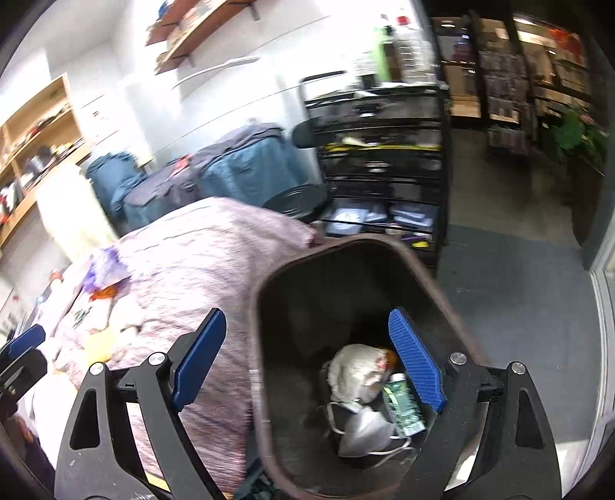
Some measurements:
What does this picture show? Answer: A two-fingered gripper with blue pads is held over a dark bin with some rubbish in it, next to a cloth-covered surface in a cluttered room.
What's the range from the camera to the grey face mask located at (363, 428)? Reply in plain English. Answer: The grey face mask located at (363, 428) has a depth from the camera of 29.4 cm.
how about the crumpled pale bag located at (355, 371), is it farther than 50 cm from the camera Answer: no
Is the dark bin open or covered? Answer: Open
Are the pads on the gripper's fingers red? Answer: No, the pads on the fingers are blue.
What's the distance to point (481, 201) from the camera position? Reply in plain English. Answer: By my estimate, point (481, 201) is 130.0 cm from the camera.
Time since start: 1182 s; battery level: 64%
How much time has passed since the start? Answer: 1182 s
